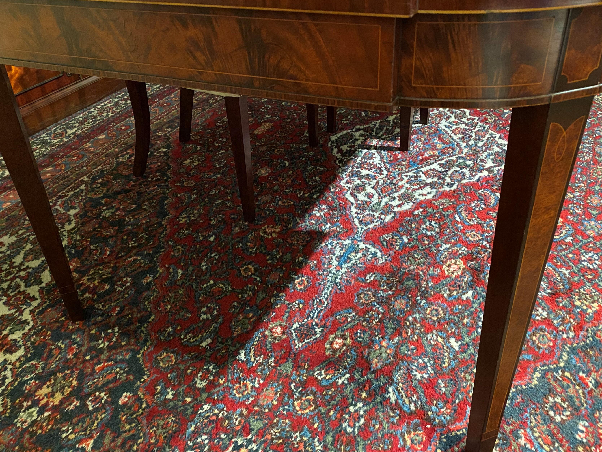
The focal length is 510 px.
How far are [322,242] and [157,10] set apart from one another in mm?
1097

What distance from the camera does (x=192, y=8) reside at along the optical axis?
2.68 ft

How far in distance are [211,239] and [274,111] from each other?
115 cm

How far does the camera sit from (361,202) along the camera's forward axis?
201 cm

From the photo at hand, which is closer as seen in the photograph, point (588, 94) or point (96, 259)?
point (588, 94)

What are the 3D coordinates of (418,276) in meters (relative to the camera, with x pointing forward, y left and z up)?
(1.65, -0.38, -0.16)

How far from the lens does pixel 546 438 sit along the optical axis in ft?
3.88

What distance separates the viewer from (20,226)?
1.97 metres

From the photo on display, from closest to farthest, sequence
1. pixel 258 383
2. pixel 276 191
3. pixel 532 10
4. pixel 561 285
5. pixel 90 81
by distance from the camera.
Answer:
pixel 532 10 < pixel 258 383 < pixel 561 285 < pixel 276 191 < pixel 90 81

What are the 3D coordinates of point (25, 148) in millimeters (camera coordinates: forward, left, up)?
(1292, 714, 200)

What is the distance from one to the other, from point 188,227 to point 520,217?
52.3 inches

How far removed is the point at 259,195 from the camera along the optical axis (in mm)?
2071

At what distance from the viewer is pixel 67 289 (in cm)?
148

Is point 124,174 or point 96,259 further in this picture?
point 124,174

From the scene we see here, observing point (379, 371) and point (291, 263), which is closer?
point (379, 371)

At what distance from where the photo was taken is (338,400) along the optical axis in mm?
1277

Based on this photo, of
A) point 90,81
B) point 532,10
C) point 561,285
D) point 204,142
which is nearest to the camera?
point 532,10

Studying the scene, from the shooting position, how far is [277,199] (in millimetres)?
2043

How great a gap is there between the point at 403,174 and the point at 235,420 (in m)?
1.31

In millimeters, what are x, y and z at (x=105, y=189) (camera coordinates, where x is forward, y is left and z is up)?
(2163, 844, 158)

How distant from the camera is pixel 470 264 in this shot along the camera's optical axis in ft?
5.56

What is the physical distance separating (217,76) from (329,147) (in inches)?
60.9

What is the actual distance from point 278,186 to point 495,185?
35.0 inches
